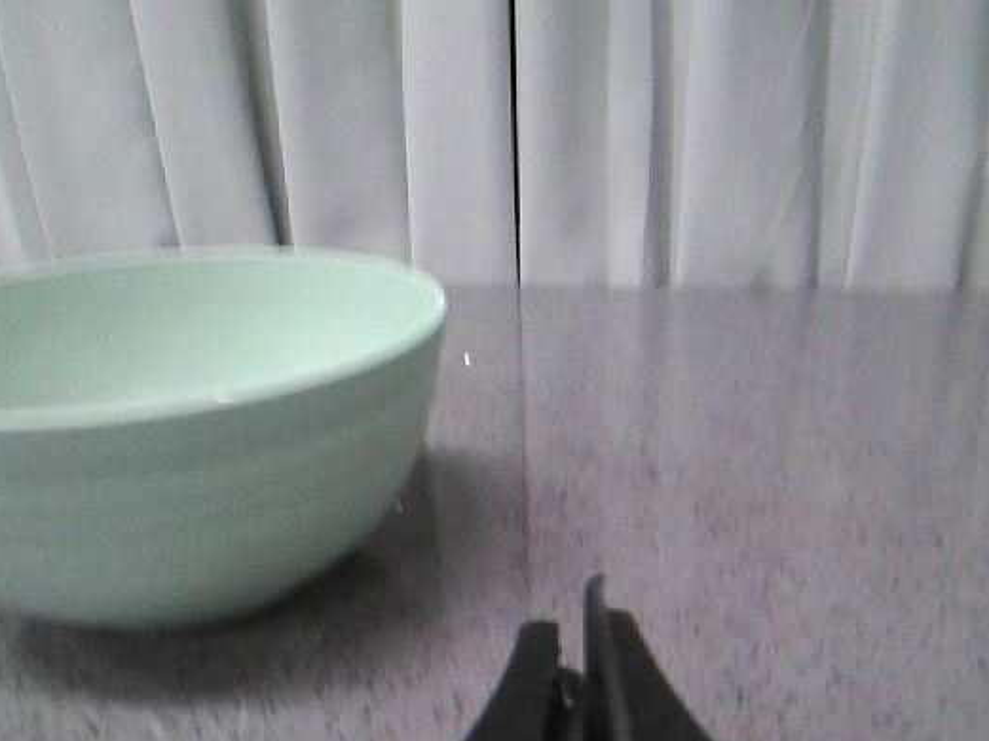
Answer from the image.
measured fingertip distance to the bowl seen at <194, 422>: 16 cm
